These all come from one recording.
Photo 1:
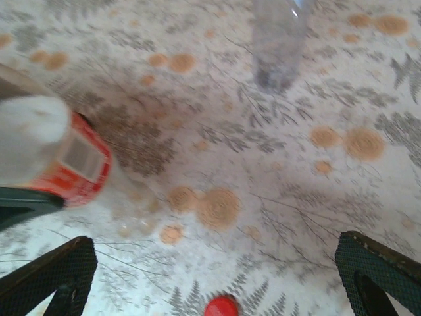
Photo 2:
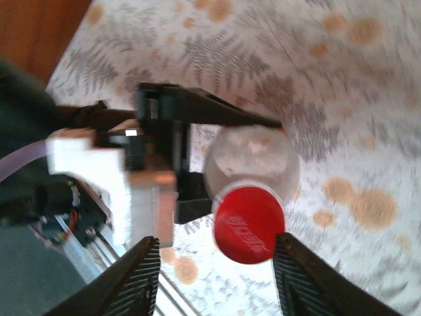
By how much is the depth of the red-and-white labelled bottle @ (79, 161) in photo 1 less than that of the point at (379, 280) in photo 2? 14.2 cm.
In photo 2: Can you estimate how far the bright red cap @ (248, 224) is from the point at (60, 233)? 51.5 cm.
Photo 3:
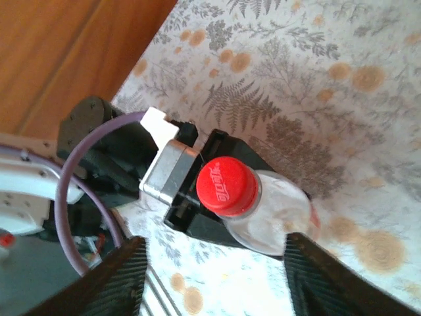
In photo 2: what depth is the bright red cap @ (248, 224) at 9.7 cm.
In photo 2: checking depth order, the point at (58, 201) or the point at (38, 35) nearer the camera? The point at (58, 201).
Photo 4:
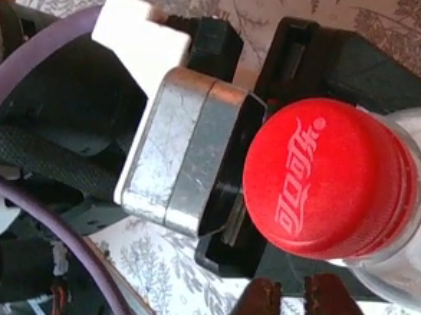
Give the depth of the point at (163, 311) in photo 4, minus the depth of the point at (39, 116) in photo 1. 33.0 cm.
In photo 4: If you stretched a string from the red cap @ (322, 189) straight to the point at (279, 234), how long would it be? 1.2 cm.
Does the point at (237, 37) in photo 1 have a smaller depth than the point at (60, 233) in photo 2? Yes.
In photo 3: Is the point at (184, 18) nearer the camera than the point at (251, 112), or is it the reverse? The point at (251, 112).
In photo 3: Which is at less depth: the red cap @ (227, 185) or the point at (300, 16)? The red cap @ (227, 185).
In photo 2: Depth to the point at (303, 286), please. 6.7 cm.
